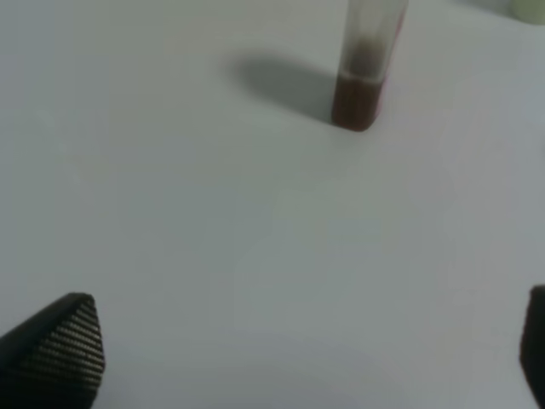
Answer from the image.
- 780 millimeters: is the spot at [272, 312] farther than that from the camera? Write 1 for yes and 0 for no.
- 0
- At what distance from the camera does the bottle @ [366, 68] appear (mm)? A rough figure will do. Tell me briefly.
- 385 millimeters, roughly.
- is the spot at [446, 308] behind the spot at [314, 143] depth-wise
Write 1 for yes and 0 for no.
- 0
- How much distance separates the camera from the spot at [112, 132] (mm)? A rough figure will do. Tell me briefly.
- Somewhere near 427 millimeters.
- Please tell me the depth of the spot at [303, 141] as seen from the camera. Answer in mm. A rough figure will do. Tell me briefly.
- I'd say 428 millimeters.
- Where along the depth axis is the spot at [232, 19], counting from the camera (mm)? A rough figure will do. Tell me briefly.
- Depth: 542 millimeters.
- Taking 600 millimeters as the threshold, is the spot at [230, 338] beyond it from the camera? Write 1 for yes and 0 for no.
- 0
